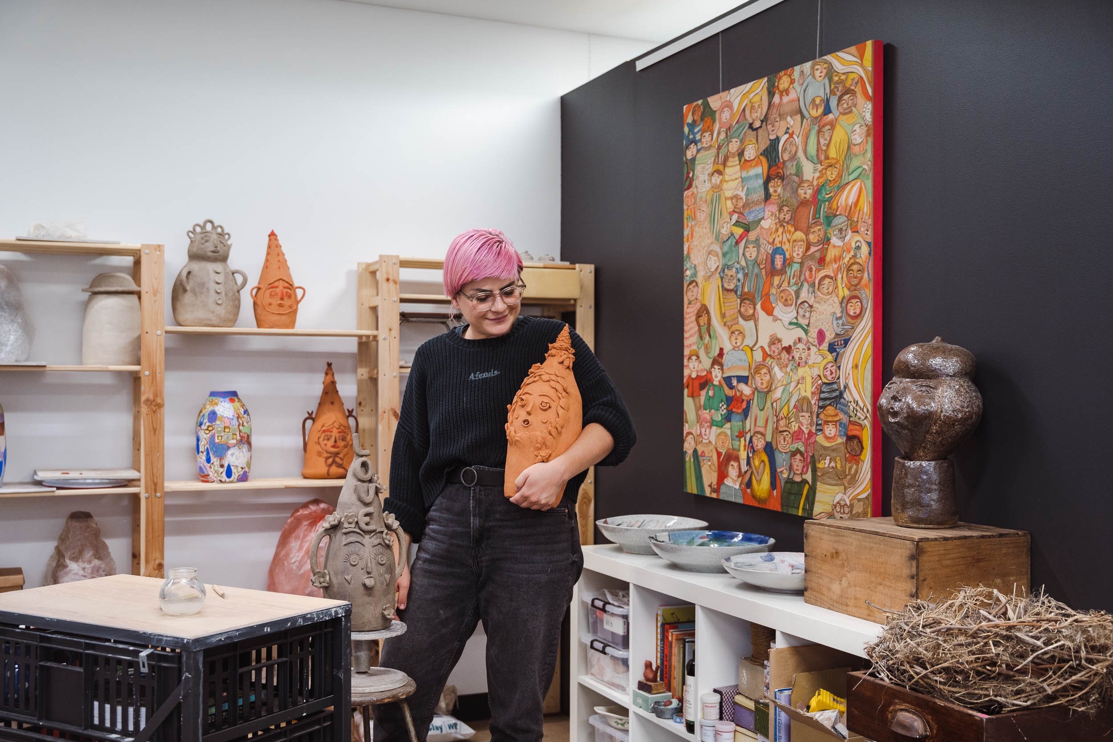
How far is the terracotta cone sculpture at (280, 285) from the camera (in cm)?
341.6
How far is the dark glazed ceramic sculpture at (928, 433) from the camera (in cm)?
205.1
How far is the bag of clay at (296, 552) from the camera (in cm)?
344.1
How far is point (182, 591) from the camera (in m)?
1.500
